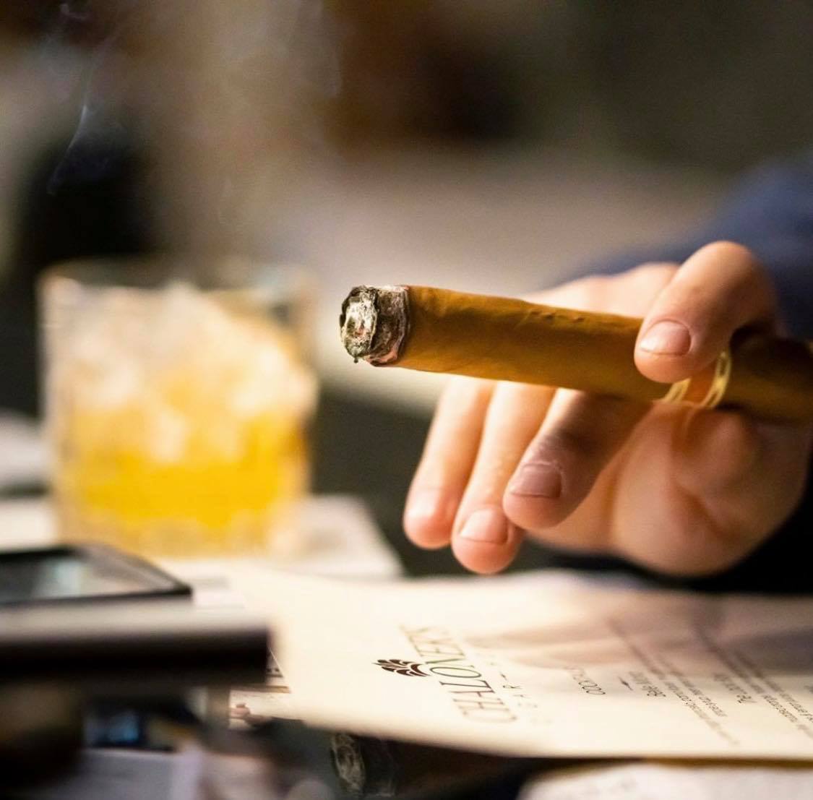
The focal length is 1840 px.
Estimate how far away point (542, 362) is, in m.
0.447
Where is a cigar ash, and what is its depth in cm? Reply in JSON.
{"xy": [375, 323], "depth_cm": 41.8}
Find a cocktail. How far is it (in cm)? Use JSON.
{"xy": [175, 405], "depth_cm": 62.8}
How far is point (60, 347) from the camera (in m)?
0.643
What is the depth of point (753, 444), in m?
0.502
